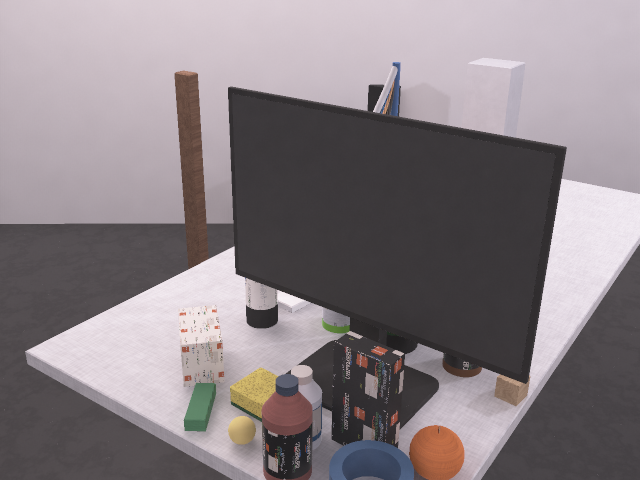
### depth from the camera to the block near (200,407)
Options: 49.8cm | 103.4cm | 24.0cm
103.4cm

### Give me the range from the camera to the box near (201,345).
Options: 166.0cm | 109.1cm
109.1cm

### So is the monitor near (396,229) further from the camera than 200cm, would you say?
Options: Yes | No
No

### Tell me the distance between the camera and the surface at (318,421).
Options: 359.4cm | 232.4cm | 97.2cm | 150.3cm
97.2cm

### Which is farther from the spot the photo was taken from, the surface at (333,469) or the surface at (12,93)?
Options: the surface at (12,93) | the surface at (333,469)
the surface at (12,93)

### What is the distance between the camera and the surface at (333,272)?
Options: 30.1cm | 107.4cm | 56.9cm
107.4cm

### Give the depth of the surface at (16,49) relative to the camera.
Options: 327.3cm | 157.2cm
327.3cm

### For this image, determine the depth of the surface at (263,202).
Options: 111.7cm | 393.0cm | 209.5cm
111.7cm

